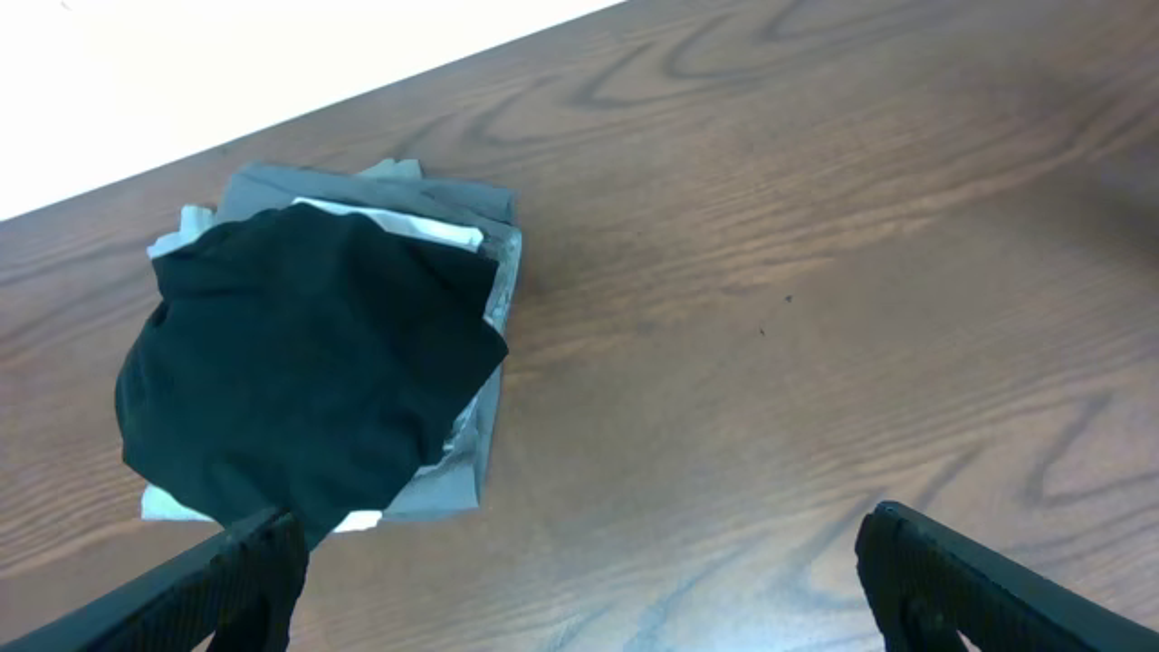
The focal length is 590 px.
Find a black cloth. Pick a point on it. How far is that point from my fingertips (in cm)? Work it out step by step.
Where the fingertips would meet: at (578, 534), depth ~ 9.5 cm
Black cloth: at (316, 354), depth ~ 32.5 cm
Ahead = object depth - fingertip depth = 32.5 - 9.5 = 23.0 cm
Right of the fingertips ~ -14.8 cm
Down from the fingertips ~ -1.8 cm
Straight-line distance = sqrt(ahead**2 + right**2 + down**2) = sqrt(23.0**2 + (-14.8)**2 + (-1.8)**2) = 27.4 cm
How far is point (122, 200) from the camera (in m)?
0.583
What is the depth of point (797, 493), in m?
0.442
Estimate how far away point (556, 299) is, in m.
0.510
